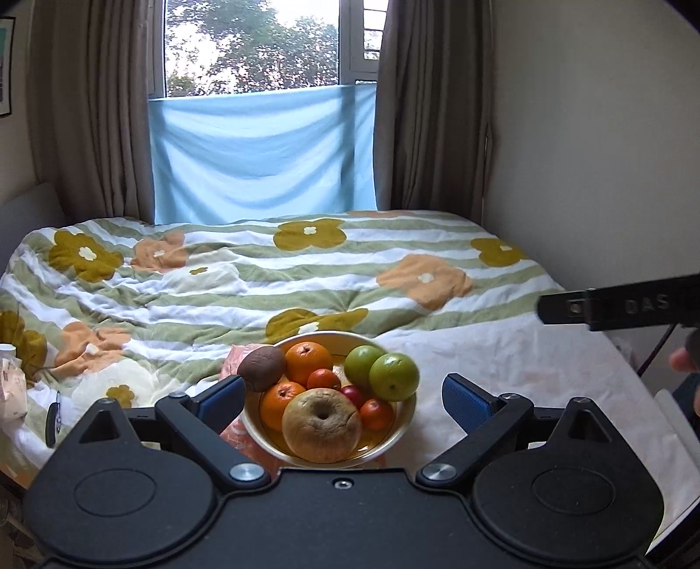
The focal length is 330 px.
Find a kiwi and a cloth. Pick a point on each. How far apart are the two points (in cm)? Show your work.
Kiwi: at (261, 368), depth ~ 34.7 cm
Cloth: at (433, 82), depth ~ 120.9 cm
Offset in the image plane ~ 120.8 cm
Depth offset = 120.9 - 34.7 = 86.2 cm
Distance = sqrt(offset in the image plane**2 + depth offset**2) = sqrt(120.8**2 + 86.2**2) = 148.4 cm
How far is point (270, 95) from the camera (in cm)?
127.3
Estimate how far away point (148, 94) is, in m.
1.098
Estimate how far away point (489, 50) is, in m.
1.068
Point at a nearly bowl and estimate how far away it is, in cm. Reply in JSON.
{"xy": [339, 342], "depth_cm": 43.8}
